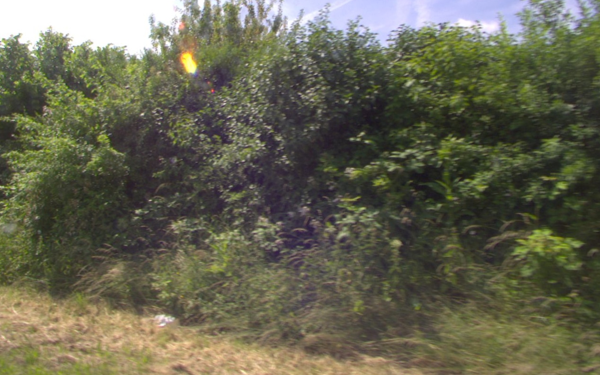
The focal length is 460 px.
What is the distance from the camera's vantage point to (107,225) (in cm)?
712

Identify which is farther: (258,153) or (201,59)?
(201,59)

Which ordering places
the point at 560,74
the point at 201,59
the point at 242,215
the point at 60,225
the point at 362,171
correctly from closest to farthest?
the point at 560,74 → the point at 362,171 → the point at 242,215 → the point at 60,225 → the point at 201,59

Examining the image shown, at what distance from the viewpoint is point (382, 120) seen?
269 inches

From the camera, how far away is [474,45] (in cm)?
713

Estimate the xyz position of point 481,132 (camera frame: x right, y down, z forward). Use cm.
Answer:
(219, -65, 594)

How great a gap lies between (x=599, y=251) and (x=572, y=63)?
1875mm

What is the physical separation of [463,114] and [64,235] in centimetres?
615

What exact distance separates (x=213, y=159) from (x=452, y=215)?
3.80m

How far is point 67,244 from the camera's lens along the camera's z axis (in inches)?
274

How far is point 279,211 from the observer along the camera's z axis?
6.39 m

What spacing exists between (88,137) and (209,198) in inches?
101

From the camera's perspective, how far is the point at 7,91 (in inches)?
399

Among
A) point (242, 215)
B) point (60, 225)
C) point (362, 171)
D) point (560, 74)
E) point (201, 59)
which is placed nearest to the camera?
point (560, 74)

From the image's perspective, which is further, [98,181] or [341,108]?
[98,181]

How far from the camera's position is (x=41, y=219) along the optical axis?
7308mm

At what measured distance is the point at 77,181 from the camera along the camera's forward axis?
759 cm

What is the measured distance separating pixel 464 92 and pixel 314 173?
217 cm

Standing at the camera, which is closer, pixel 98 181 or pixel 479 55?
pixel 479 55

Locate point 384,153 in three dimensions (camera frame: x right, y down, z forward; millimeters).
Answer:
(1137, -449, 6510)

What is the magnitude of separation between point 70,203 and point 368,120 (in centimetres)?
496

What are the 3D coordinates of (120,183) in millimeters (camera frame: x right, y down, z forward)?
(-2994, -46, 7461)

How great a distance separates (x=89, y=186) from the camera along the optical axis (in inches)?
283
